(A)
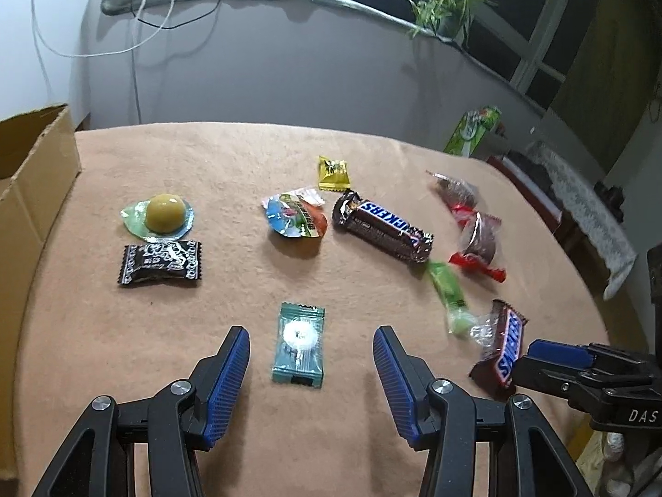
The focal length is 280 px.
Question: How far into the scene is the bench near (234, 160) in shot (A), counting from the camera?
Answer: 9.0 inches

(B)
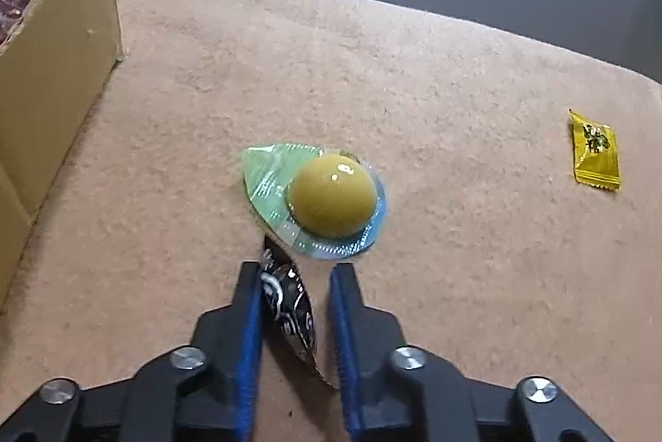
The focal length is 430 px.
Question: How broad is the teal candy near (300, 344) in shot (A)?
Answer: 0.9 inches

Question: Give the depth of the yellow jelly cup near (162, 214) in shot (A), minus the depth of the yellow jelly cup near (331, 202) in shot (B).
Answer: 1.1 inches

